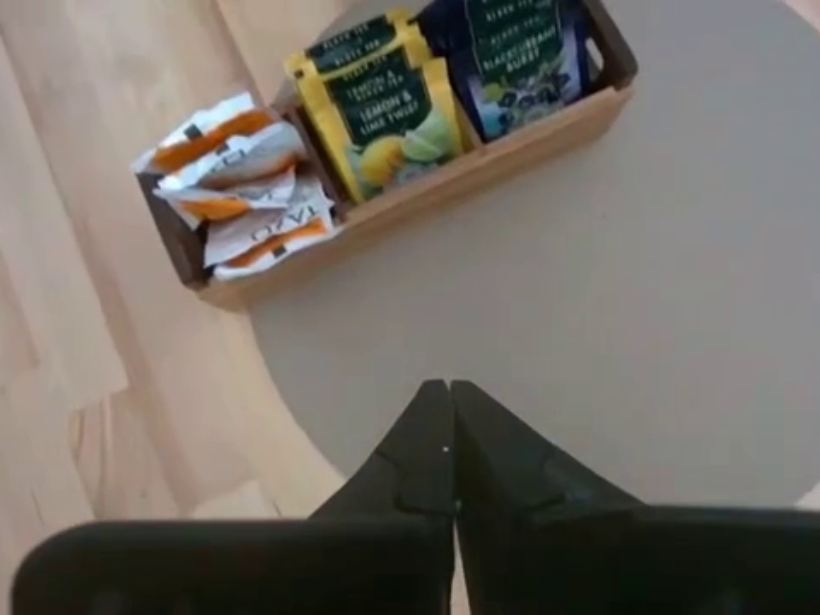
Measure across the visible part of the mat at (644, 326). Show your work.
Actual size ~ 22.8 cm
Opposite edges: (516, 182), (797, 499)
Apparent size = sqrt((797 - 516)**2 + (499 - 182)**2) = 424 px
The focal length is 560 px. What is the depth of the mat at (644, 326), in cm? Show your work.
Distance = focal length * actual size / apparent size = 560 * 22.8 / 424 = 30.1 cm
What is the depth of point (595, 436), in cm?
30.1
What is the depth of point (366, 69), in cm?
26.8
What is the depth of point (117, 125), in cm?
34.6
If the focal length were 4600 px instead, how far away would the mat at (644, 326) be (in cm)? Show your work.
Distance = focal length * actual size / apparent size = 4600 * 22.8 / 424 = 247.4 cm
